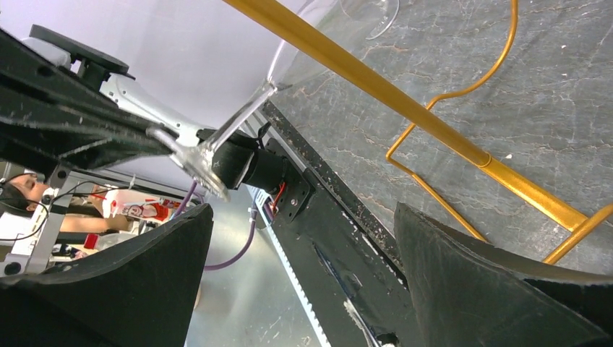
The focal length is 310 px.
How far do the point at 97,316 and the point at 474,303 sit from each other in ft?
0.29

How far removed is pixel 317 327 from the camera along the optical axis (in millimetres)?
367

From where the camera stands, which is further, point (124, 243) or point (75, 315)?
point (124, 243)

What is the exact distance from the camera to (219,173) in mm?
440

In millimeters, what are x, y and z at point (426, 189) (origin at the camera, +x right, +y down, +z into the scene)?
(120, 15, 308)

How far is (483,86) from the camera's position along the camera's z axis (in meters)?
0.29

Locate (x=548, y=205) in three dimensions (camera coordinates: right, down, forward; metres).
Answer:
(0.148, 0.019, 0.188)

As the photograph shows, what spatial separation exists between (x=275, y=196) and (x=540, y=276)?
1.546ft

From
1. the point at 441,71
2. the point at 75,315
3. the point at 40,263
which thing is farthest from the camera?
the point at 40,263

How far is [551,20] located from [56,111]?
378 mm

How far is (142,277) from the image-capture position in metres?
0.09

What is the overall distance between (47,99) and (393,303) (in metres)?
0.32

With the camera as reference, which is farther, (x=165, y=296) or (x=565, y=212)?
(x=565, y=212)

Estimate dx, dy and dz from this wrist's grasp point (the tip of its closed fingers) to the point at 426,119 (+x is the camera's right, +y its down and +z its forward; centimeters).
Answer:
(6.9, -4.8, 2.4)

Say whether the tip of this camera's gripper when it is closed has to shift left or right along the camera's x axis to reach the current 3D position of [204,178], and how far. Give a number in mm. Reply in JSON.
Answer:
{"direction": "left", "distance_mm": 66}

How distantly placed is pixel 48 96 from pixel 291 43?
0.16m

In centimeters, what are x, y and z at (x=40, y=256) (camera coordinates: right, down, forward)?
(-52.8, 16.4, 61.6)

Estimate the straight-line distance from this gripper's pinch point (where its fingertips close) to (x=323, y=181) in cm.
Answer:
30.3

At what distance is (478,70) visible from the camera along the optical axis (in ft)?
1.00

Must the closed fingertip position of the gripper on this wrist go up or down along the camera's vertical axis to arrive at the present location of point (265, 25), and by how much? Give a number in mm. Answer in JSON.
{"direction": "up", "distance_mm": 73}

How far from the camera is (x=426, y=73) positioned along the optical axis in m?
0.35

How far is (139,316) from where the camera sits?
0.09 metres

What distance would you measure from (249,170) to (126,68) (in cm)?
26.6

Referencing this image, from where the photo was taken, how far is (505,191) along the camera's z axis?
25.2 cm

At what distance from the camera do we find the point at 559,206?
18.3cm

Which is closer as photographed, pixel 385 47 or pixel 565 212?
pixel 565 212

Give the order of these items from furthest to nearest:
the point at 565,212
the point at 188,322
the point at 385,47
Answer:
the point at 385,47, the point at 565,212, the point at 188,322
